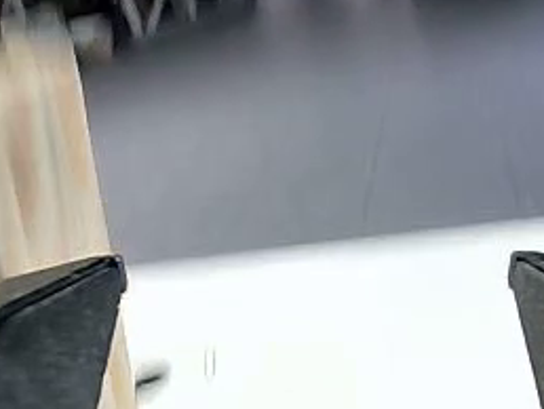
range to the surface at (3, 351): 68 mm
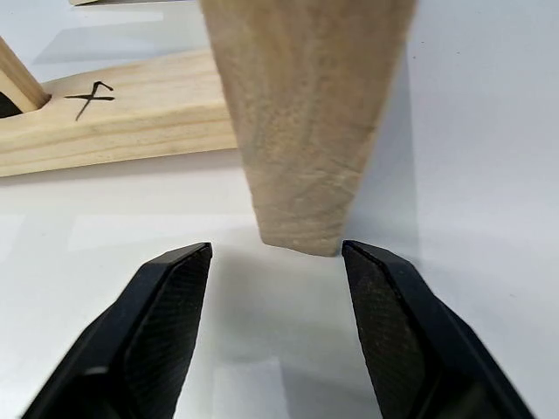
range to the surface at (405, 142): 114 mm
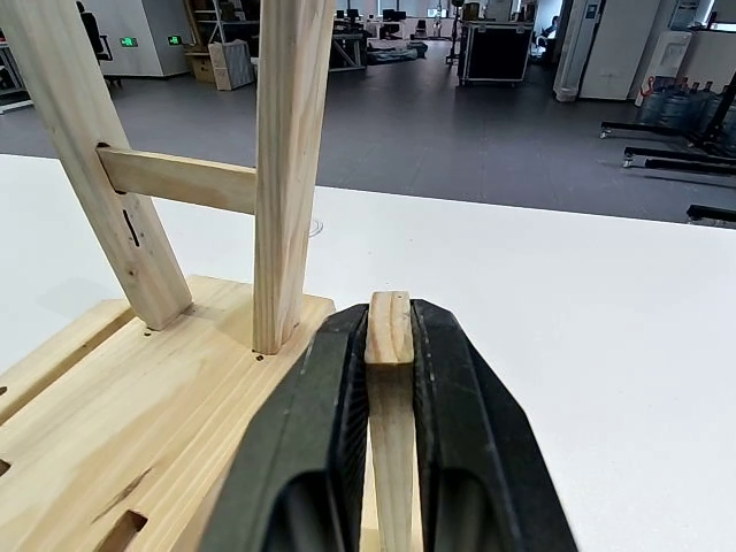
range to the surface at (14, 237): 431 mm
